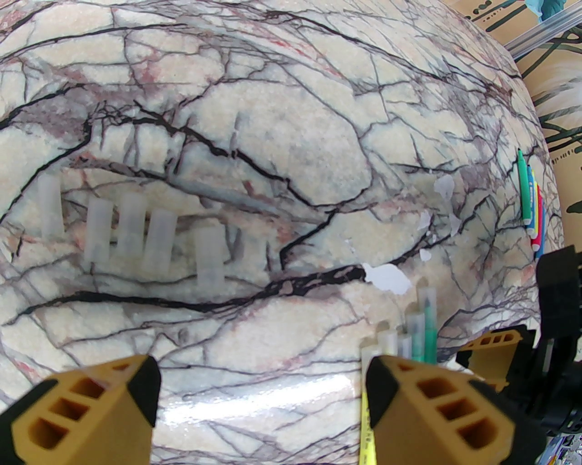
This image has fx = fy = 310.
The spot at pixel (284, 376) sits 17.9 cm from the camera.
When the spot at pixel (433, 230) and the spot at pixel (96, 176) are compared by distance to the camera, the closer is the spot at pixel (96, 176).
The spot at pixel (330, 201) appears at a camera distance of 20.6 cm.
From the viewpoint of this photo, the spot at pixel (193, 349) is 16.5 cm away.
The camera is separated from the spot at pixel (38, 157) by 15.0 cm.
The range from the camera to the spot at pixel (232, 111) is 19.4 cm.
